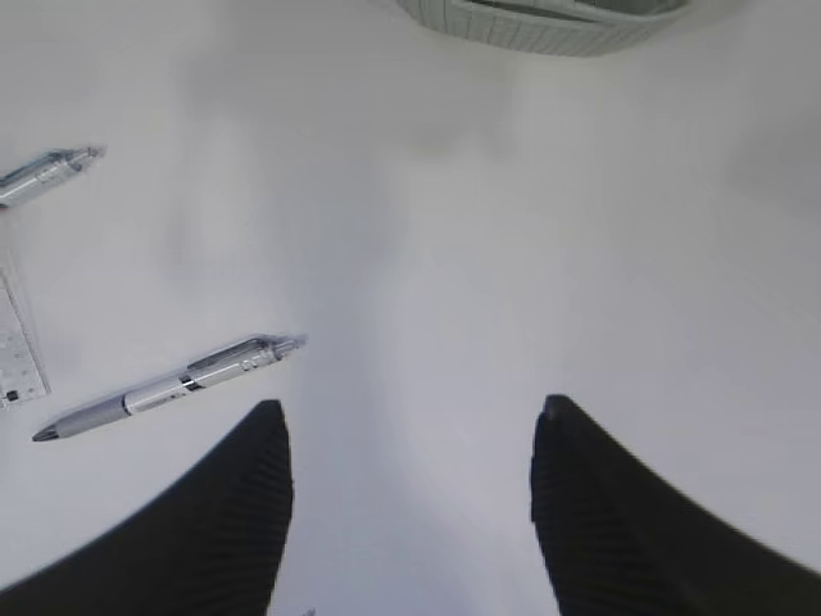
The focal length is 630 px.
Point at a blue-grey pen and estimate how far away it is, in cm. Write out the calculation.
Position in the image: (261, 352)
Edges: (34, 436), (298, 337)
Size in the image = sqrt((298 - 34)^2 + (436 - 337)^2) = 282 px
Actual size ≈ 15.1 cm
Depth = focal length * actual size / size in the image = 630 * 15.1 / 282 = 33.7 cm
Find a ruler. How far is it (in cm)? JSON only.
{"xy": [21, 375], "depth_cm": 34.4}
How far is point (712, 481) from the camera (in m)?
0.339
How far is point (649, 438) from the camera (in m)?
0.339
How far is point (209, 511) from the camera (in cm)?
8.0
